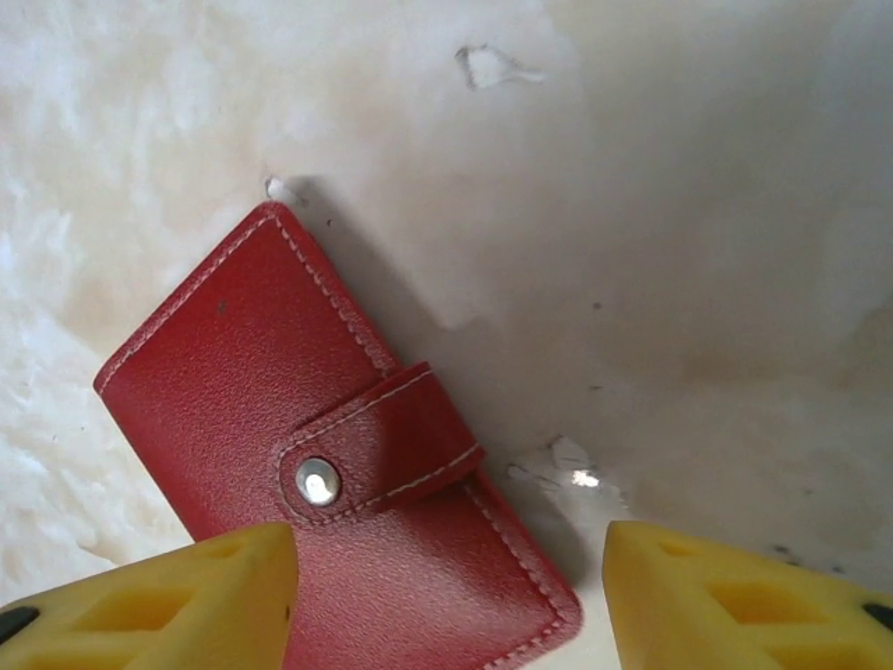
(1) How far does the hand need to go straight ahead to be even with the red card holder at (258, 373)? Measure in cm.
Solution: Around 3.1 centimetres.
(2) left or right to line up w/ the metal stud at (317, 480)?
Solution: Left.
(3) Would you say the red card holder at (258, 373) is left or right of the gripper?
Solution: Left.
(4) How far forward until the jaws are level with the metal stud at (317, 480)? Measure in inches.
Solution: Around 0.6 inches.
